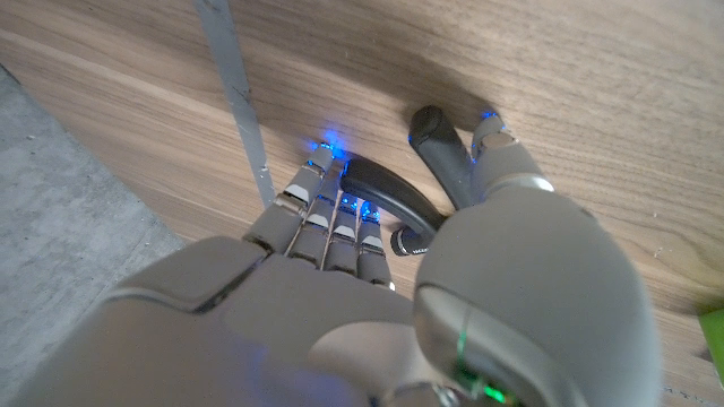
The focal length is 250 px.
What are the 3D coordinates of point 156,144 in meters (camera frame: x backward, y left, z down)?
(-0.238, 0.199, -0.060)

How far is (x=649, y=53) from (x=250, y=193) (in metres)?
0.29

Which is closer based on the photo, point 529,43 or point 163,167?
point 529,43

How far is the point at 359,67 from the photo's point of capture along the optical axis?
0.13 meters

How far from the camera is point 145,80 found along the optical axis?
178 millimetres

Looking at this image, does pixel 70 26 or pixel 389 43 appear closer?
pixel 389 43

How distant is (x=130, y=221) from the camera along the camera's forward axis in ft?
1.26

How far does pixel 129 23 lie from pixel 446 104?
0.610 feet

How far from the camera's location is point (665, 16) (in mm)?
85

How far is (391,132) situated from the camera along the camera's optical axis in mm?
153

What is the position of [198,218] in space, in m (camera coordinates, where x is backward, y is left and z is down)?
(-0.361, 0.241, 0.009)

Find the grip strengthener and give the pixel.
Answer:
[389,195]

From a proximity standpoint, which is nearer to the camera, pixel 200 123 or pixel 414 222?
pixel 414 222

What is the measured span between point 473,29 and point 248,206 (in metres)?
0.26

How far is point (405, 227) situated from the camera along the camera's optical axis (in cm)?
21.8

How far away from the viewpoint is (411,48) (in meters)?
0.11

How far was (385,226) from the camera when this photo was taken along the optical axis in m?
0.24

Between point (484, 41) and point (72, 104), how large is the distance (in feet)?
1.09

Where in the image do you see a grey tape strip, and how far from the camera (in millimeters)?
[232, 96], 167 millimeters
